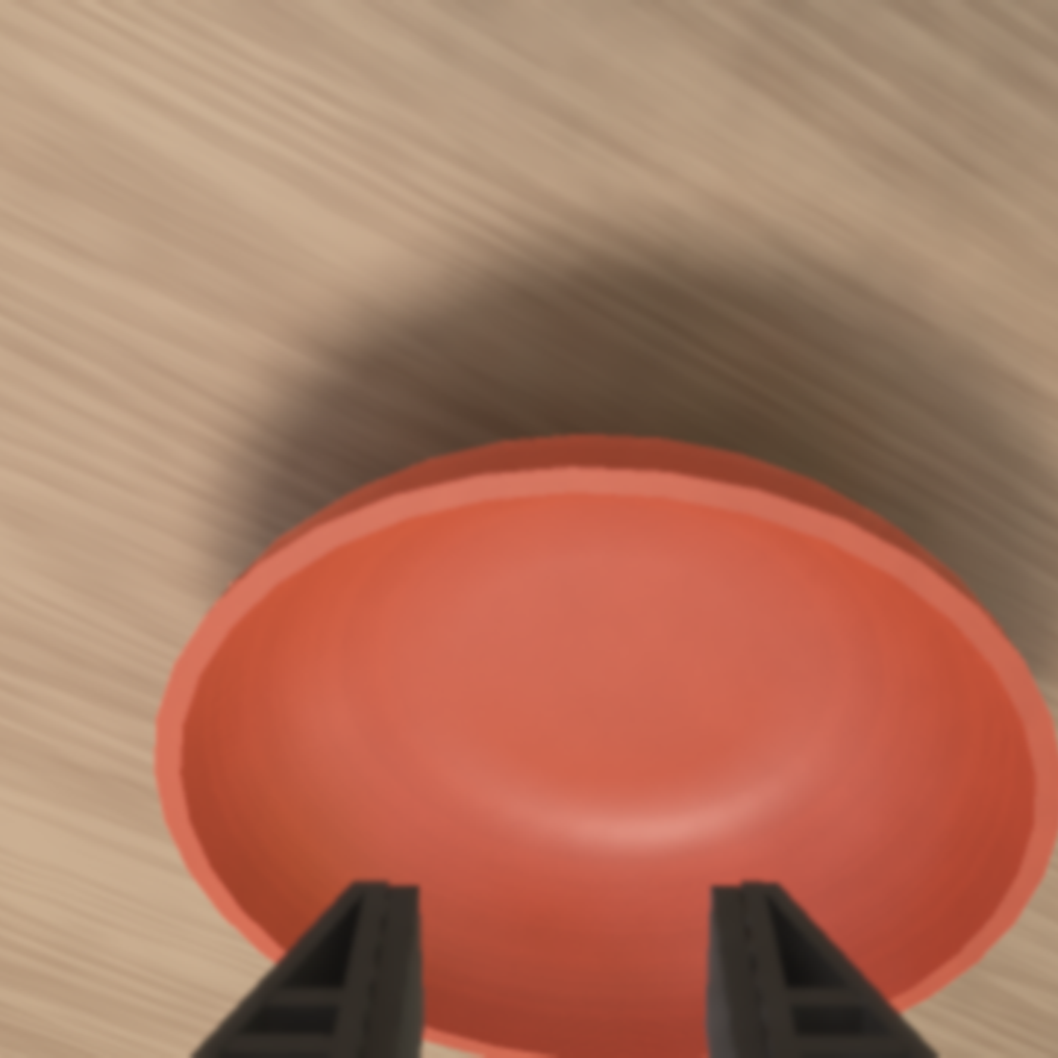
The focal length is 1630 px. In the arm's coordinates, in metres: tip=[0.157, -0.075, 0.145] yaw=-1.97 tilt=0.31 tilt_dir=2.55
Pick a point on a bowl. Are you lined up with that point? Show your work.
Bowl: pixel (609, 736)
Spot straight below the gripper: (598, 492)
Error right in the picture ≈ 0.001 m
Error up in the picture ≈ -0.061 m
Picture right, in the arm's axes = (cos(yaw), sin(yaw)) = (cos(-1.97), sin(-1.97)) = (-0.389, -0.921)
Picture up, in the arm's axes = (-sin(yaw), cos(yaw)) = (0.921, -0.389)
Move = error right · picture right + error up · picture up = 0.001 · (-0.389, -0.921) + (-0.061) · (0.921, -0.389) = (-0.057, 0.023) m
Target = tip + move = (0.157, -0.075) + (-0.057, 0.023) = (0.100, -0.052) m
Length of the move = √((-0.057)² + 0.023²) = 0.061 m
Lined up (within 0.02 m)? 0.061 ≥ 0.02, so no
